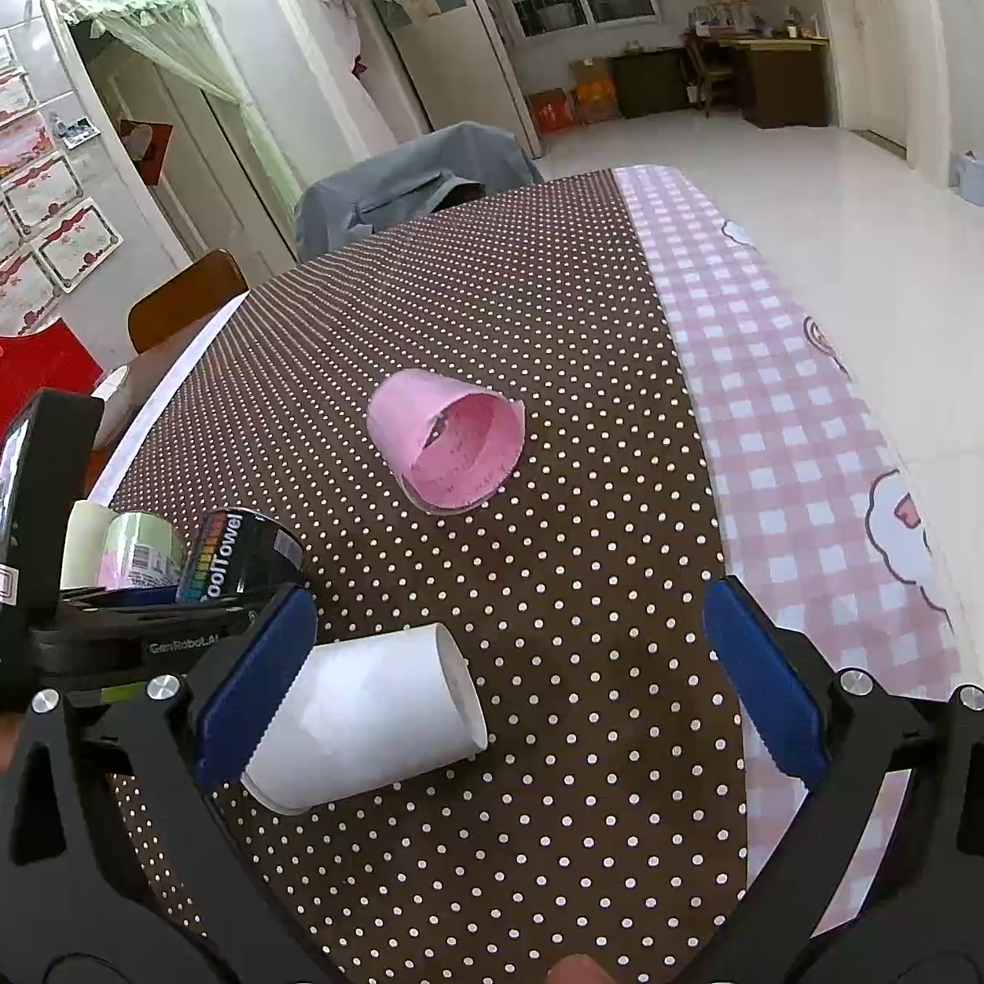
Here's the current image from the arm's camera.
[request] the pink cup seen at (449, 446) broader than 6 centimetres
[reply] Yes
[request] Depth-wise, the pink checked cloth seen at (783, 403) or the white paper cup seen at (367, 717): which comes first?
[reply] The white paper cup is closest.
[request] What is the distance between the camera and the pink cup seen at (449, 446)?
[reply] Approximately 23.7 centimetres.
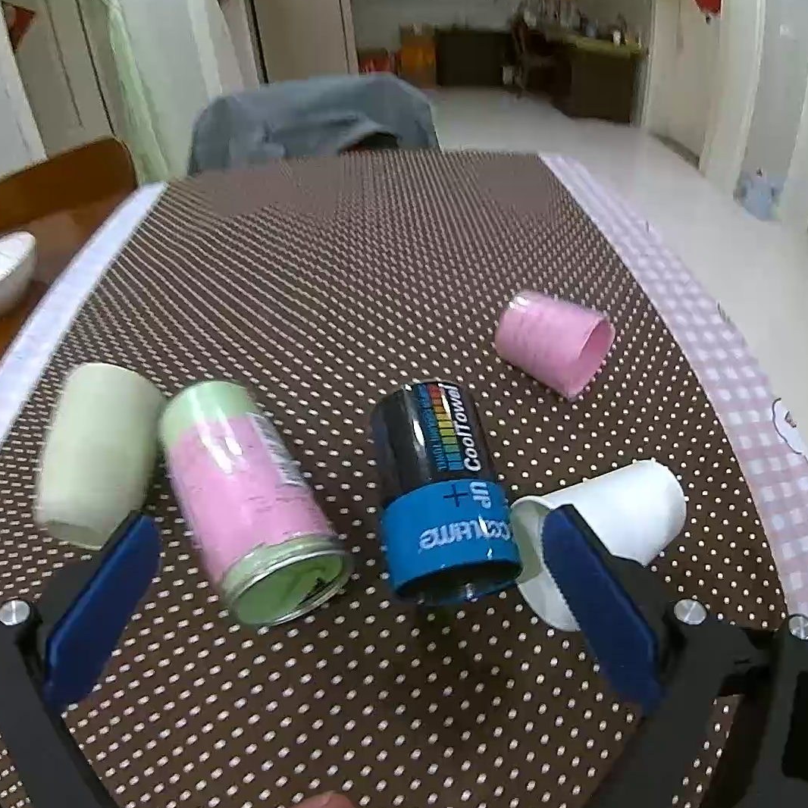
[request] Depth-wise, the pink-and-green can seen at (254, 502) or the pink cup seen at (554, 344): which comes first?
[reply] The pink-and-green can is closest.
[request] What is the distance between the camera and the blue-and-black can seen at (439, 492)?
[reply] Approximately 20.7 centimetres.
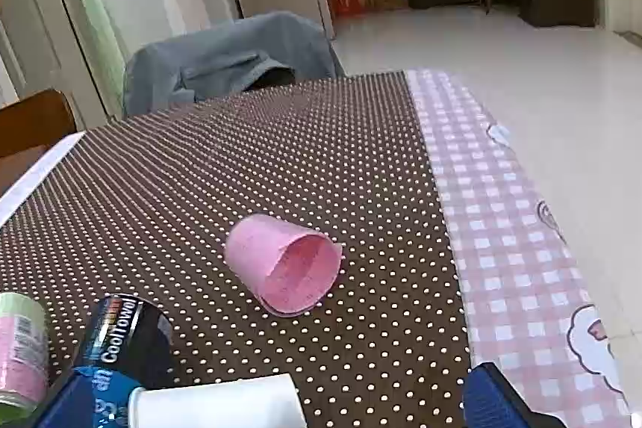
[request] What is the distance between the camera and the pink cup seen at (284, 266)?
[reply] Approximately 32.8 centimetres.
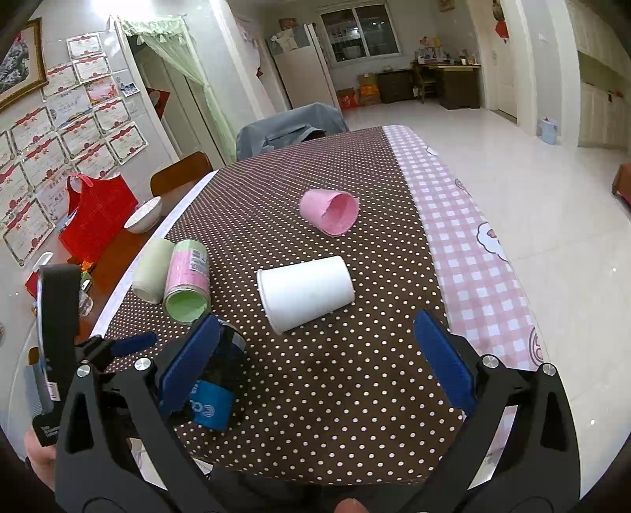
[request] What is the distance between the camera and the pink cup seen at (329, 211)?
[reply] Approximately 33.9 centimetres.
